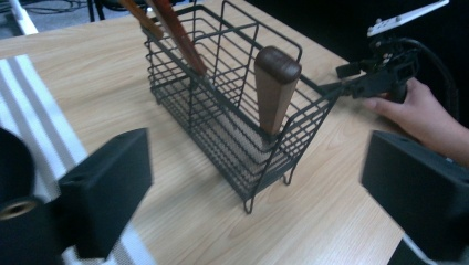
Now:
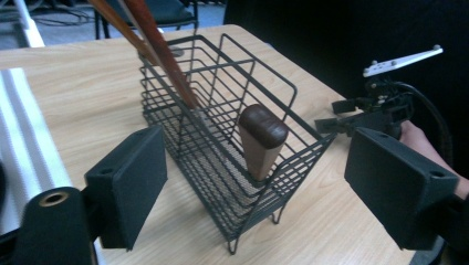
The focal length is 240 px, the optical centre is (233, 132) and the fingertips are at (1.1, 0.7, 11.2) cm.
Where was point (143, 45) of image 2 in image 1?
[146, 18]
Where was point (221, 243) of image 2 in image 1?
[238, 204]
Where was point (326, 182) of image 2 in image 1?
[334, 144]
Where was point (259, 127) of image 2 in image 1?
[275, 65]
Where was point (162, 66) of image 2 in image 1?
[170, 34]
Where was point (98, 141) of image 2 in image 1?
[111, 120]
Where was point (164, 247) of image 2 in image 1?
[184, 211]
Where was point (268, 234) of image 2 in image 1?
[280, 194]
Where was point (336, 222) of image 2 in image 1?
[345, 180]
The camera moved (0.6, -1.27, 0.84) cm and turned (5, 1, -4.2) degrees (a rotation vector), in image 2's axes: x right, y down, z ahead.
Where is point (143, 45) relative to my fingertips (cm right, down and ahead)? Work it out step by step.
Same point in image 1: (146, 18)
Lens distortion: small
Without the rotation = (146, 18) rotated by (-5, -1, 4.2) degrees = (152, 36)
Shift in x = 152 - 143 = 9 px, too small to triangulate
Depth by eye ≈ 23.0 cm
Right of the camera = (x - centre x) × depth / focal length = (143 - 233) × 23.0 / 240 = -8.6 cm
Down from the camera = (y - centre y) × depth / focal length = (45 - 132) × 23.0 / 240 = -8.3 cm
From the fingertips = (right, down, depth) - fingertips = (-8.6, -8.3, 23.0) - (1.1, 0.7, 11.2) = (-9.7, -9.0, 11.8) cm
Would the fingertips close on that exact spot? no
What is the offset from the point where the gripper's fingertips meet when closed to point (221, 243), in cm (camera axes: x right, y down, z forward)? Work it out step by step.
Same point in image 1: (238, 204)
Lens distortion: small
Without the rotation = (238, 204) rotated by (-5, -1, 4.2) degrees = (228, 228)
Shift in y = 228 - 243 = -15 px
Pixels from centre = 228 - 132 = 96 px
Depth = (focal length × move down - pixels from centre × move ahead) / shift = (240 × (-1.27) - 96 × 0.84) / (-15) = (-304.8 - 80.64) / (-15) = -385.44 / (-15) = 25.7 cm
Right of the camera = (x - centre x) × depth / focal length = (221 - 233) × 25.7 / 240 = -1.3 cm
Down from the camera = (y - centre y) × depth / focal length = (243 - 132) × 25.7 / 240 = 11.9 cm
From the fingertips = (right, down, depth) - fingertips = (-1.3, 11.9, 25.7) - (1.1, 0.7, 11.2) = (-2.4, 11.2, 14.5) cm
Would the fingertips close on that exact spot? no
